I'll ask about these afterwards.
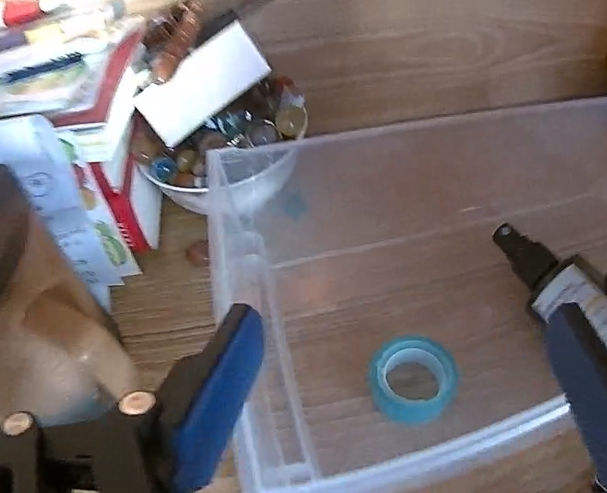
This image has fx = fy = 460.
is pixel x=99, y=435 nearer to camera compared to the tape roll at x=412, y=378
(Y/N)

Y

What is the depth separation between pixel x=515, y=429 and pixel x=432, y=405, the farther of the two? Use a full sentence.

Along the optical axis, pixel x=432, y=405 is offset behind pixel x=515, y=429 by 0.067 m.

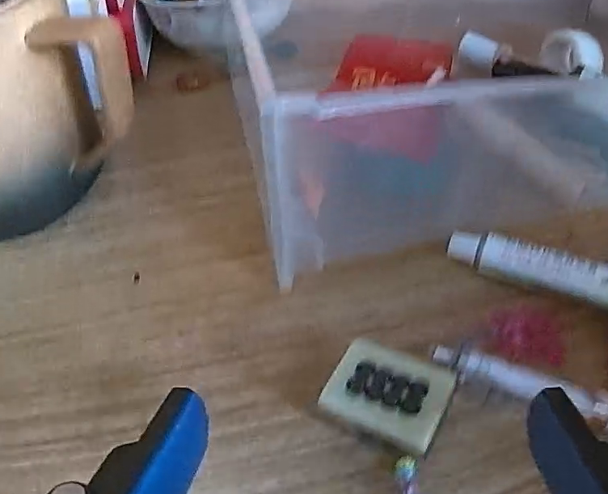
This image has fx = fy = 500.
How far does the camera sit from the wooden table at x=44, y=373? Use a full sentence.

The wooden table at x=44, y=373 appears at a camera distance of 0.160 m.

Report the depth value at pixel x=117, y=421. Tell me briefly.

Pixel x=117, y=421 sits 0.148 m from the camera.

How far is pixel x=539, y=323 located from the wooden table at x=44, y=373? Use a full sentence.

A straight line from pixel x=539, y=323 to the wooden table at x=44, y=373 would be 0.182 m long.

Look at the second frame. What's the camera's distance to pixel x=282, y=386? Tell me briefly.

The photo places pixel x=282, y=386 at a depth of 0.156 m.

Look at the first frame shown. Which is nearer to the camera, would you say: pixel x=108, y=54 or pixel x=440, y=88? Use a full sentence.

Of pixel x=440, y=88 and pixel x=108, y=54, the one nearer the lens is pixel x=108, y=54.

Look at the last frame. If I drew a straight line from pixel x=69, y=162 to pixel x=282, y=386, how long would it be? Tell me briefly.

distance from pixel x=69, y=162 to pixel x=282, y=386 is roughly 0.131 m

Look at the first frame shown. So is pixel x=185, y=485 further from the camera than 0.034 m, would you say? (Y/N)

Y

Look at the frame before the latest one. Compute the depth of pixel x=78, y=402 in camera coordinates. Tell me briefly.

The camera is separated from pixel x=78, y=402 by 0.190 m.

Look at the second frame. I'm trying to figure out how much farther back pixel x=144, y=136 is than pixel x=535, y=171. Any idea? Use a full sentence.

The depth of pixel x=144, y=136 exceeds that of pixel x=535, y=171 by 0.081 m.

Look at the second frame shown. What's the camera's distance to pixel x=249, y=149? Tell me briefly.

The depth of pixel x=249, y=149 is 0.239 m.

